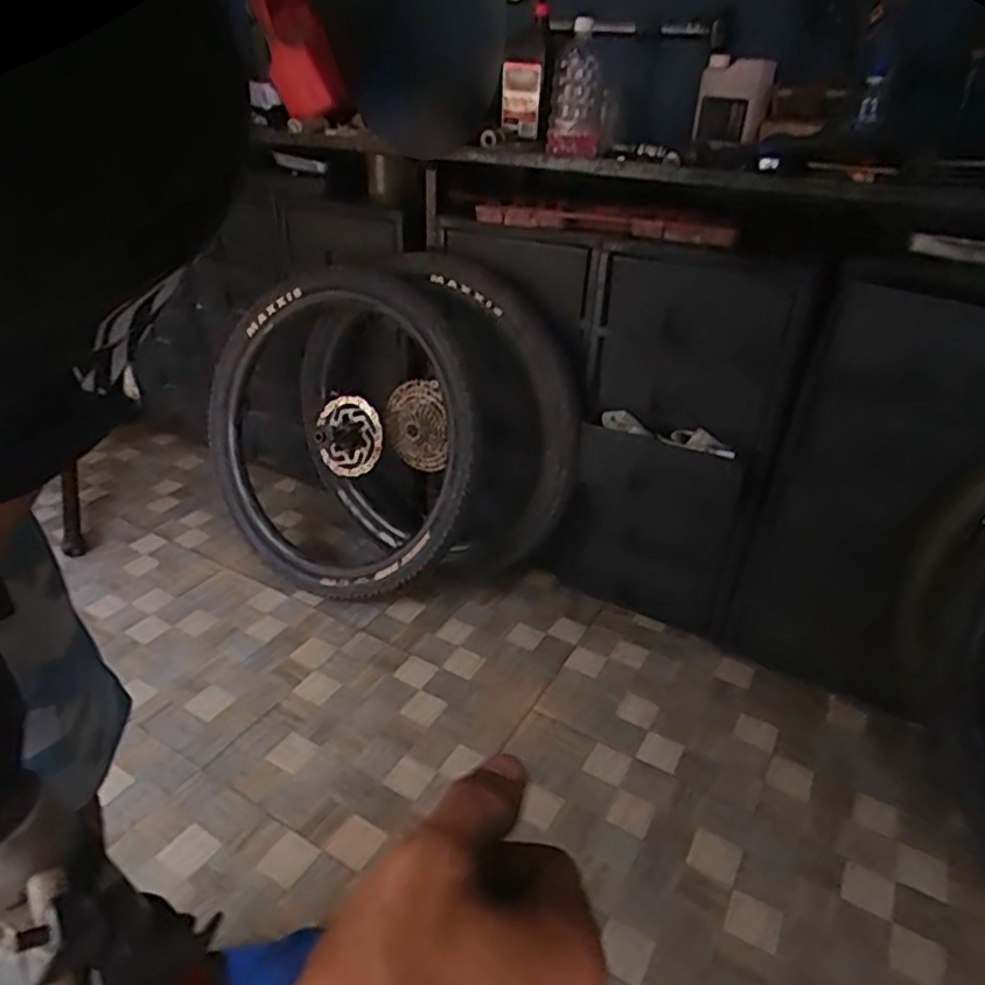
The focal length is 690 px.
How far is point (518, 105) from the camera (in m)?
1.423
